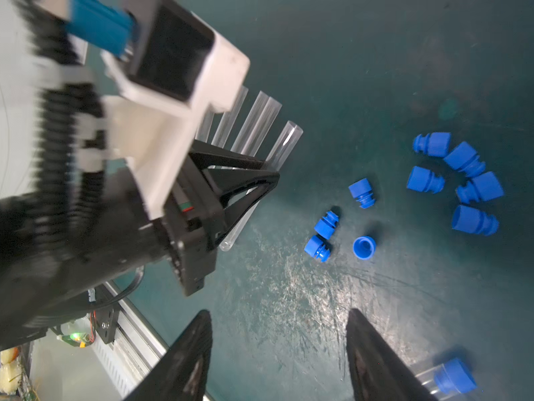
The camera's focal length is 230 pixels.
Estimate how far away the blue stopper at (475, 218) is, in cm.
13.4
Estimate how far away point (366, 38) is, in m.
0.201
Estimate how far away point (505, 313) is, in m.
0.144
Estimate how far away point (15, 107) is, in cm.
50.5
